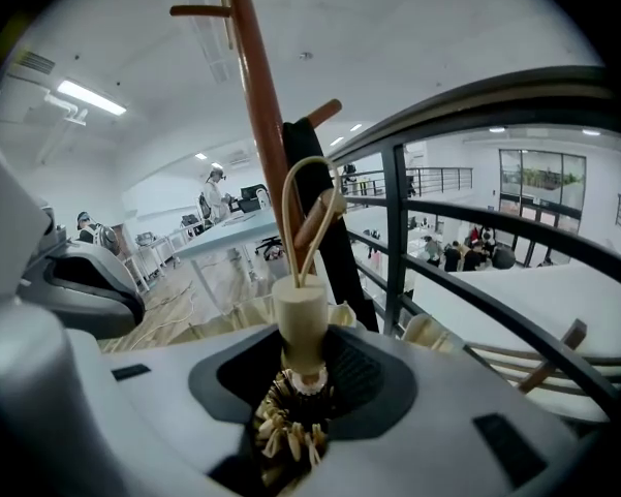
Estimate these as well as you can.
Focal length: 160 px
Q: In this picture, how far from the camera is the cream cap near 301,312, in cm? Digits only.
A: 8.1
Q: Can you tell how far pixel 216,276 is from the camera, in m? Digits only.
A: 2.173
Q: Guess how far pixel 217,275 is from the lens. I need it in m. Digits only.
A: 2.206
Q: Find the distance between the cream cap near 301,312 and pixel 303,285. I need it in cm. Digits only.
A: 1.7
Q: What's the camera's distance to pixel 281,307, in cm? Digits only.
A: 8.4
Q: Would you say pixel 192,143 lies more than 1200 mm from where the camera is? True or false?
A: true
